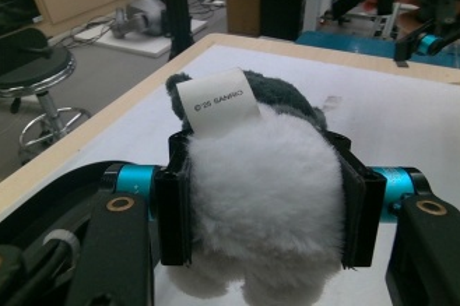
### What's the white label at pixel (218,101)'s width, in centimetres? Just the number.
2.2

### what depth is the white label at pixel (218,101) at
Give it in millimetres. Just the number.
91

